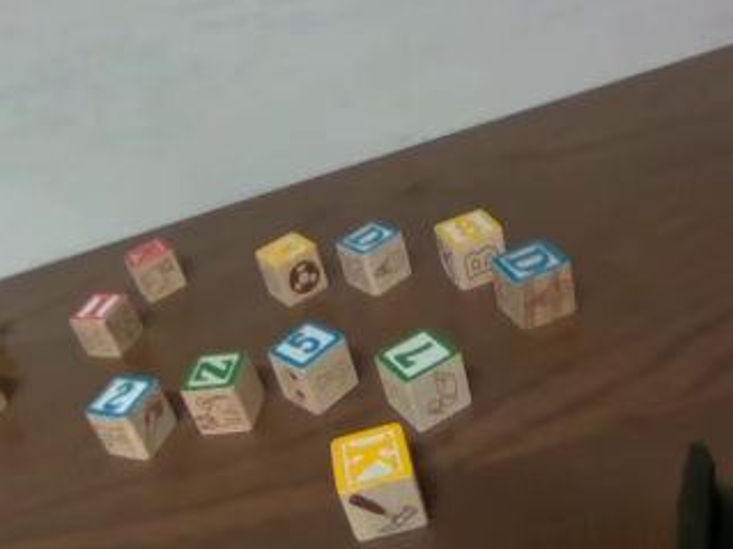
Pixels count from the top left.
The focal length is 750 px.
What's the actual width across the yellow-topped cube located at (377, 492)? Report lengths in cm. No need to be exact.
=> 3
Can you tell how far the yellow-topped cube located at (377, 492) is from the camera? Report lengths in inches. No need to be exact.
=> 11
